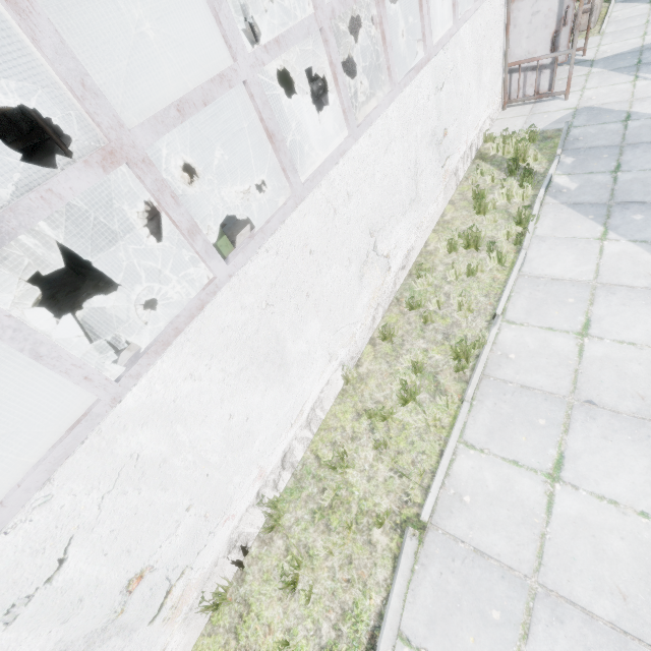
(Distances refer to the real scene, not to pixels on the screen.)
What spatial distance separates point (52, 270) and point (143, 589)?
15.1m

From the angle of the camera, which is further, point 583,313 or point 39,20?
point 583,313

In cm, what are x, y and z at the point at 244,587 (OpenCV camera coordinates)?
(-94, 305, 379)

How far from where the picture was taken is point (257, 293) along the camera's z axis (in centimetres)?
332

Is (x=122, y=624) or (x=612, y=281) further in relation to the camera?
(x=612, y=281)

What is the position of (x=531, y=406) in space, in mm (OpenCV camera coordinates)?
(2520, 989, 3982)

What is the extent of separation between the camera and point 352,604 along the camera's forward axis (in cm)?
336

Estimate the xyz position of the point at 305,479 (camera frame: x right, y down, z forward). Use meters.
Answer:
(-0.27, 2.06, 4.36)

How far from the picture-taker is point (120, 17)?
1642 cm

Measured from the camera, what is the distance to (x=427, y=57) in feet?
17.2

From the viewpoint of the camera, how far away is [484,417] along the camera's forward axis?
4.09 metres

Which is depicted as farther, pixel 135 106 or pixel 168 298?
pixel 135 106

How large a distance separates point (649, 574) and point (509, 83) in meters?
10.9

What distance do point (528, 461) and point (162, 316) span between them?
26.1 ft

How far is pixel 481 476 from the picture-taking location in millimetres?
3691

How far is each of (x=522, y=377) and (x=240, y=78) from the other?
454cm

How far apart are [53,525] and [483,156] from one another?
32.3 ft

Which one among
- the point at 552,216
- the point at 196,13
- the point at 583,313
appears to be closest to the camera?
the point at 583,313

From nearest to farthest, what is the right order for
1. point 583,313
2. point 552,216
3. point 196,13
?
point 583,313 < point 552,216 < point 196,13

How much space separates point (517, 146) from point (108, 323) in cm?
1091

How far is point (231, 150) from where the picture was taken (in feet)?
40.5

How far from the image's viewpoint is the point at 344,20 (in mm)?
13305

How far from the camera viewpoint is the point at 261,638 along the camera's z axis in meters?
3.44
